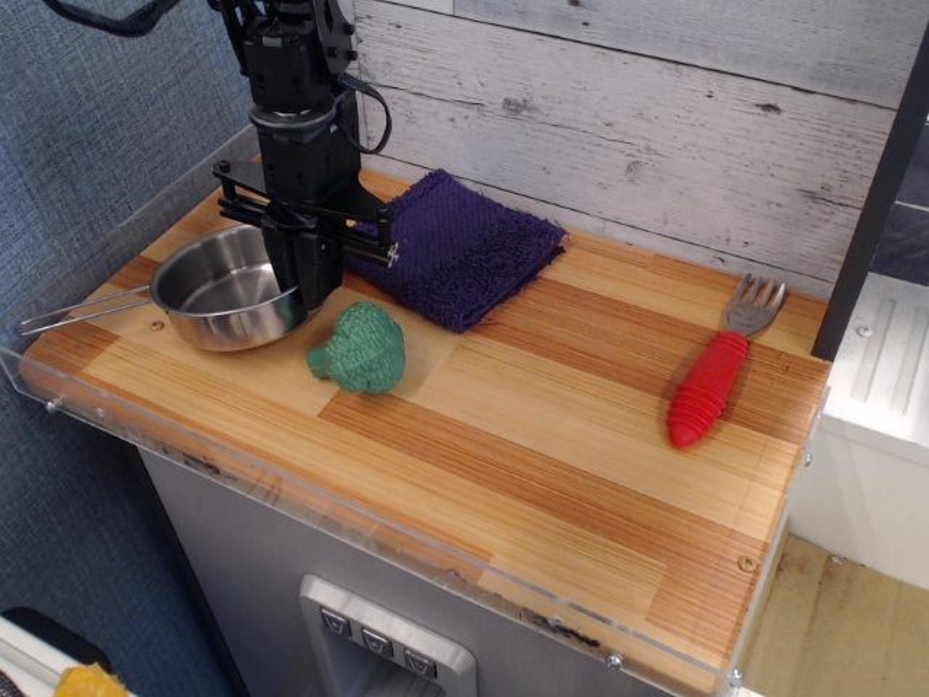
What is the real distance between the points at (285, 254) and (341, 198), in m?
0.05
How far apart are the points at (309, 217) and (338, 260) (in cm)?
3.0
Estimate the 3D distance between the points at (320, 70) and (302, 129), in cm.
2.7
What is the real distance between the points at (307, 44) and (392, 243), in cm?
10.2
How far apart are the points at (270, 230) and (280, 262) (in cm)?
1.9
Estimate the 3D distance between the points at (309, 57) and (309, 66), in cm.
0.4
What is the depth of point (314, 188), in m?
0.42
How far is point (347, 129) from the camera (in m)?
0.43
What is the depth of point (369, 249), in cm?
43.1
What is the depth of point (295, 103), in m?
0.39
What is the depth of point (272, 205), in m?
0.44
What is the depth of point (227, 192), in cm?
45.5
